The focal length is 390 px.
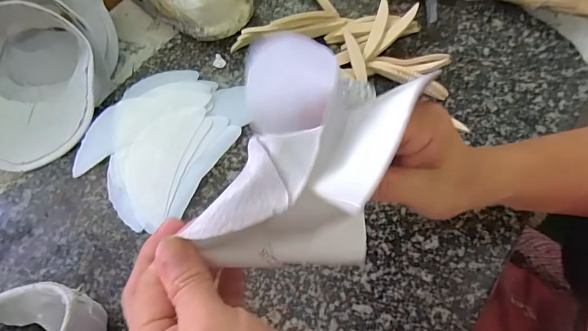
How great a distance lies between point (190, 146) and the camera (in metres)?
0.358

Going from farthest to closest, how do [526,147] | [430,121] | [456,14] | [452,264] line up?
1. [456,14]
2. [452,264]
3. [526,147]
4. [430,121]

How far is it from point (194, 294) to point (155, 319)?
0.074 feet

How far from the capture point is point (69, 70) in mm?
457

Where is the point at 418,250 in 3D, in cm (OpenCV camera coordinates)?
(9.6, 6.6, 30.2)

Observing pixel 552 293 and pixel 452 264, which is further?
pixel 552 293

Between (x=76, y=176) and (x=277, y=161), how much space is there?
0.896 feet

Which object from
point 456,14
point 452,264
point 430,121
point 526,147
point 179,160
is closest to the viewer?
point 430,121

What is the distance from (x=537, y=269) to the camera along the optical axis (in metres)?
0.417

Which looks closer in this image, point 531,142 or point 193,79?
point 531,142

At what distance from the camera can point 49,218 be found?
348 mm

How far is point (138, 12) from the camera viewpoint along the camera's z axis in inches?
19.06

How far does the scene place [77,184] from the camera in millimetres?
360

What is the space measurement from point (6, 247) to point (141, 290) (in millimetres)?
237

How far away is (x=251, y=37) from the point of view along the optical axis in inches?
15.04

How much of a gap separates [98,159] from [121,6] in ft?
0.757

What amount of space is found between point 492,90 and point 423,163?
207 millimetres

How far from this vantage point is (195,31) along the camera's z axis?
403mm

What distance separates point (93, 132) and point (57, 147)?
0.120ft

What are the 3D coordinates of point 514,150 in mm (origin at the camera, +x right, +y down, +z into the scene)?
(141, -10, 245)

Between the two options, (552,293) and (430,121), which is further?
(552,293)

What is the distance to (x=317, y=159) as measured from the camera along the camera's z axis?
16.6 centimetres

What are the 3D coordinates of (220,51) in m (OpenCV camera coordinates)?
(-0.078, -0.121, 0.412)
